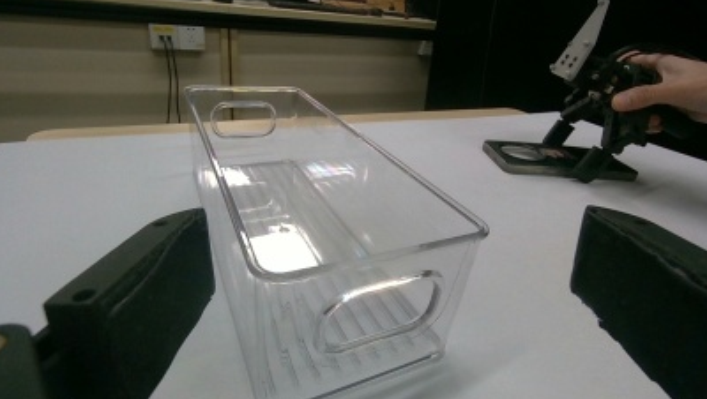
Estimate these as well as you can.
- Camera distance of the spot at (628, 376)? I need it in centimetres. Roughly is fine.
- about 19cm
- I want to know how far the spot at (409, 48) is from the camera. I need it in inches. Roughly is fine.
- about 74in
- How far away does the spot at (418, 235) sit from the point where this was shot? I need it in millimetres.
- about 206mm
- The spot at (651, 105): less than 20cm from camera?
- no
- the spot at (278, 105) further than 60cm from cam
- no
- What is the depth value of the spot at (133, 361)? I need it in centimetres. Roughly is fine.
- about 6cm
